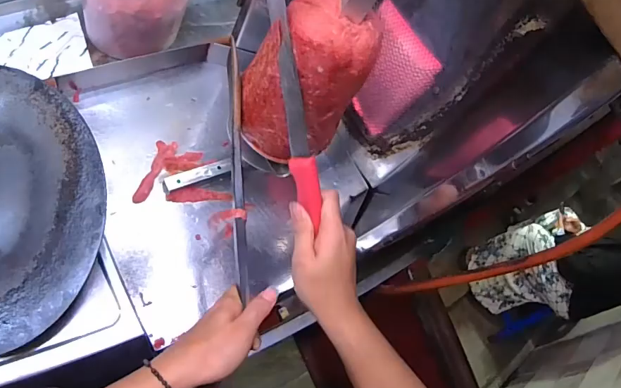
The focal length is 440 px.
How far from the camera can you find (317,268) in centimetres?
42.9

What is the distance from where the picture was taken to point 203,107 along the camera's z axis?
2.124ft

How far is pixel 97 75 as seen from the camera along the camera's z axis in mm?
588

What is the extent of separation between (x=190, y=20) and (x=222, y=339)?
0.628 meters

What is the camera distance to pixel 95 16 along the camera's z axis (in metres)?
0.585

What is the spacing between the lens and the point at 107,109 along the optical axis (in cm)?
57.7

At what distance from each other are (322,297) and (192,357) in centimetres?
14.1

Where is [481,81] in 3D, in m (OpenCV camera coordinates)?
(0.187, -0.116, 0.432)

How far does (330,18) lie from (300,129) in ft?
0.365

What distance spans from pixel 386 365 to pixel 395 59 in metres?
0.348

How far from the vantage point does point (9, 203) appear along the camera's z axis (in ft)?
1.230

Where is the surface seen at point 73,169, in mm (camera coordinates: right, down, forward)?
(-252, -21, 412)

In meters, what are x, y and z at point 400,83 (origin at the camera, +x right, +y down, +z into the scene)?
(0.113, -0.133, 0.515)

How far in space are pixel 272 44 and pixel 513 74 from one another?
24.3 cm

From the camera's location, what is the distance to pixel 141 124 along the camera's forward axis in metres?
0.590

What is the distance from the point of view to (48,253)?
1.236 ft

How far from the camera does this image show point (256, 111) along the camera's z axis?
454 mm
